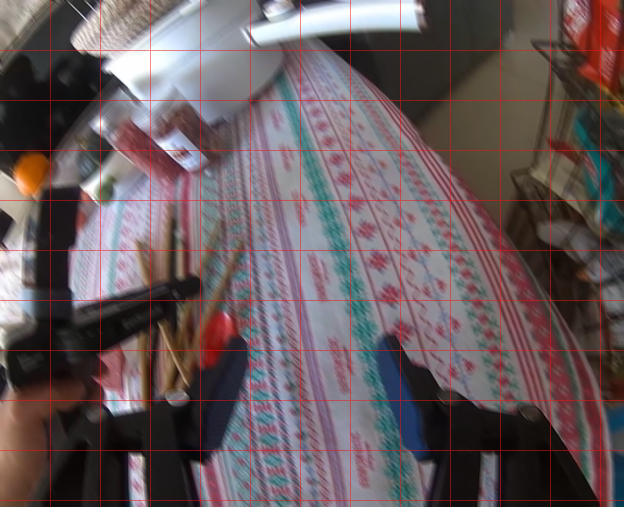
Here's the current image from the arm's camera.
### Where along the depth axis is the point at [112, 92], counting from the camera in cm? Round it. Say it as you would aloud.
forty-two centimetres

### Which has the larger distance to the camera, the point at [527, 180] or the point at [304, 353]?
the point at [527, 180]

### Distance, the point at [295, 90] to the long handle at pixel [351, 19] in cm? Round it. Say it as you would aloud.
fourteen centimetres

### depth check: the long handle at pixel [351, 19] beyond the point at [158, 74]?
no

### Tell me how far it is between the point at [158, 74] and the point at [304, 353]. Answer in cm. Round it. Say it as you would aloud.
thirty-five centimetres

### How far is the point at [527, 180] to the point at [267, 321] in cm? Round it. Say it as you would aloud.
thirty-four centimetres

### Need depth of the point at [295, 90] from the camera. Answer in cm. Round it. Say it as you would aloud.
thirty-four centimetres

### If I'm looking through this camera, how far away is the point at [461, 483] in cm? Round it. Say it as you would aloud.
four centimetres

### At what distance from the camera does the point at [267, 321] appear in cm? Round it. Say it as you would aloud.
twenty-three centimetres

